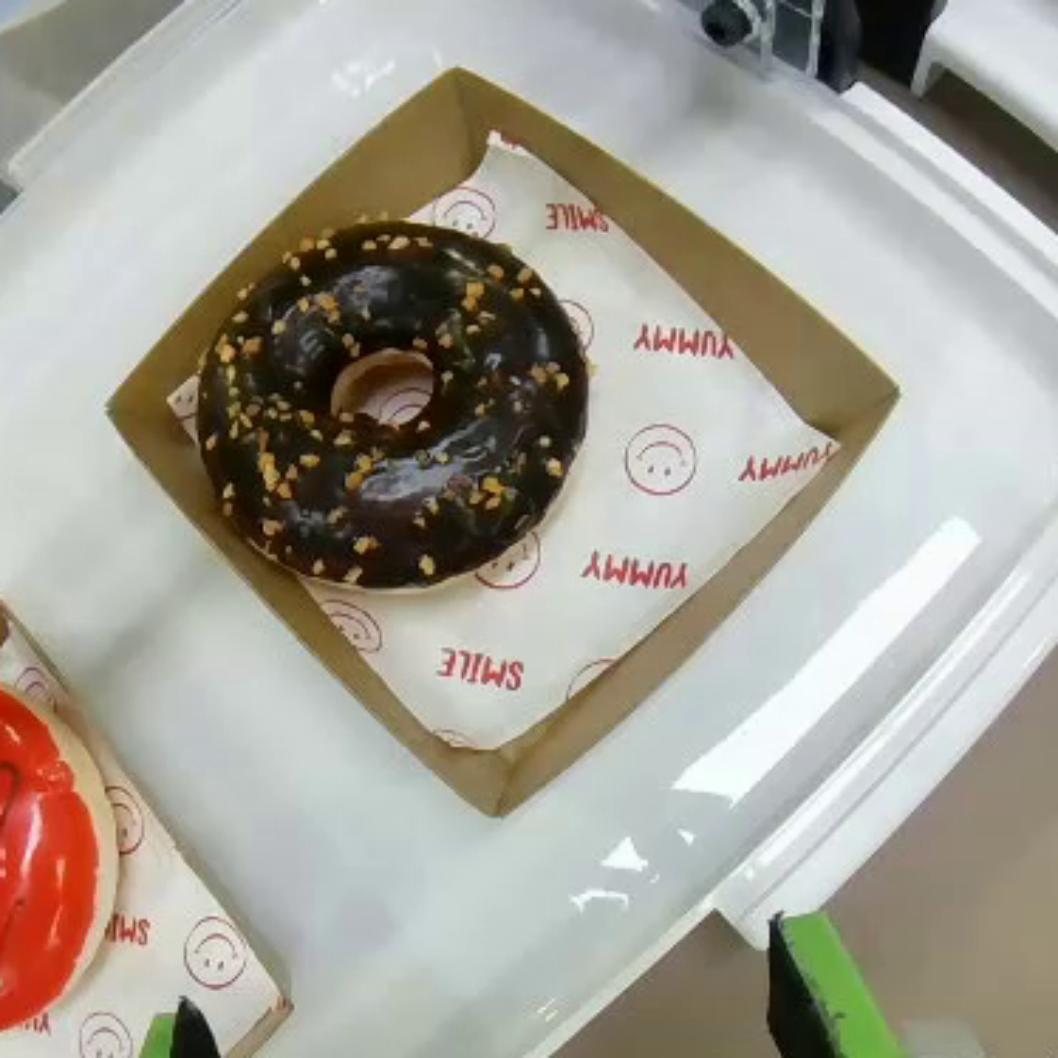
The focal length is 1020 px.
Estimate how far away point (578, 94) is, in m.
0.242
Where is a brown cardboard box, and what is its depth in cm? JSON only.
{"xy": [428, 145], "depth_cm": 24.1}
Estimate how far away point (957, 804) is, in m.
0.221
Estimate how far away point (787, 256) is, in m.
0.230
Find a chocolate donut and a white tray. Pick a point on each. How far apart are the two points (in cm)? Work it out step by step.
Chocolate donut: pixel (352, 499), depth ≈ 21.9 cm
White tray: pixel (448, 943), depth ≈ 23.4 cm
Gap in the image plane ≈ 10.4 cm
Depth gap = 23.4 − 21.9 = 1.5 cm
Distance = √(gap in the image plane² + depth gap²) = √(10.4² + 1.5²) = 10.5 cm
